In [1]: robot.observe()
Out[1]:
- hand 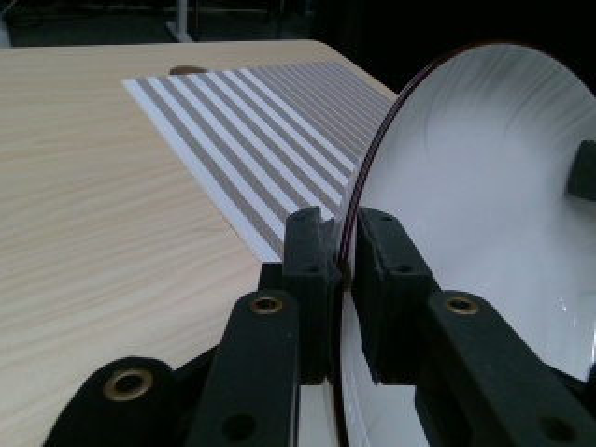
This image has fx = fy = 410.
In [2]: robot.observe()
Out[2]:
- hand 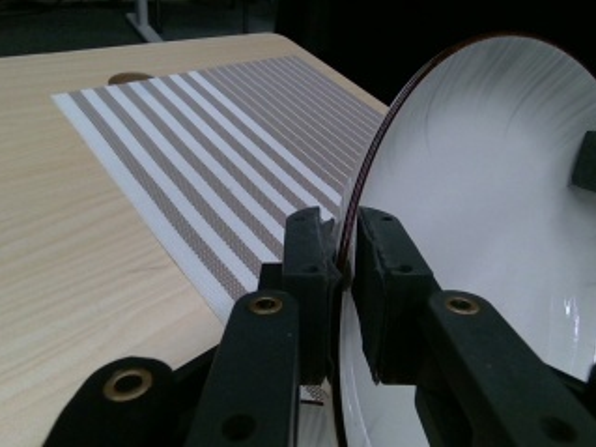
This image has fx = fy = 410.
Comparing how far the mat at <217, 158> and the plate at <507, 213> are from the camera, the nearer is the plate.
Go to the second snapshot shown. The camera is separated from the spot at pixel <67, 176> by 29.9 centimetres.
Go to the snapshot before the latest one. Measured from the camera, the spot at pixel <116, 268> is 24.9 centimetres away.
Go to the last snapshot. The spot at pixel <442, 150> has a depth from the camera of 13.5 centimetres.
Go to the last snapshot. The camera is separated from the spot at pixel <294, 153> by 37.4 centimetres.
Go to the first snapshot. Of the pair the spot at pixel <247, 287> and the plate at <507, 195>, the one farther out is the spot at pixel <247, 287>.
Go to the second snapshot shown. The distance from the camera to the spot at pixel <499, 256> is 16.2 centimetres.
